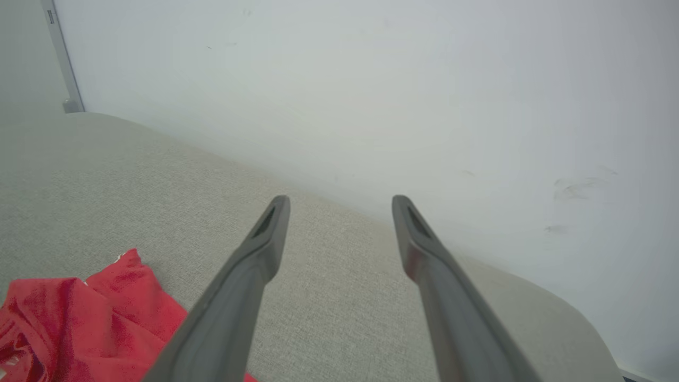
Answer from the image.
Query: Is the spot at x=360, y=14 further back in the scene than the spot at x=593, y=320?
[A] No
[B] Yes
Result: [A] No
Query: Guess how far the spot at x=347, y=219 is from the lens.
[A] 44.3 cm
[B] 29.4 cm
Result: [A] 44.3 cm
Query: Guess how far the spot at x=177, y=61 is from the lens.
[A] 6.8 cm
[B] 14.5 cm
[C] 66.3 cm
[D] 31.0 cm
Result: [C] 66.3 cm
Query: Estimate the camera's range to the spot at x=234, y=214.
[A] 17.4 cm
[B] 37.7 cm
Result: [B] 37.7 cm
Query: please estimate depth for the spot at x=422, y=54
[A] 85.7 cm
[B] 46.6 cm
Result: [B] 46.6 cm
